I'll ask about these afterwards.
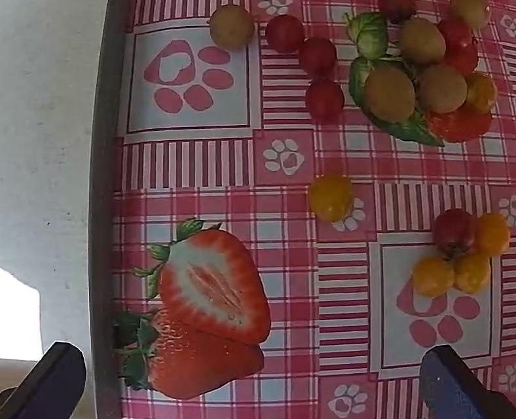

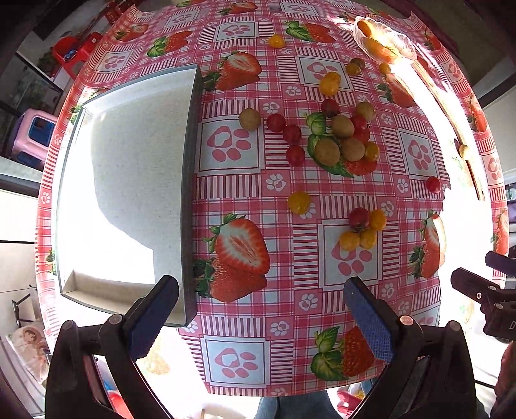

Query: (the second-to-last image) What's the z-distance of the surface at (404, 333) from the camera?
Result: Maybe 7.4 inches.
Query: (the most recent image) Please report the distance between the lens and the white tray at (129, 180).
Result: The white tray at (129, 180) sits about 8.0 inches away.
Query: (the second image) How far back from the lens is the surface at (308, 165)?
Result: Maybe 7.9 inches.
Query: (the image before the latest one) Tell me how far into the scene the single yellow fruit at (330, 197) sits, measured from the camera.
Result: That's 7.2 inches.
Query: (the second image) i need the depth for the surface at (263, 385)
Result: About 6.9 inches from the camera.
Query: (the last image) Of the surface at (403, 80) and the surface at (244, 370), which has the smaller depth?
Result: The surface at (244, 370), I think.
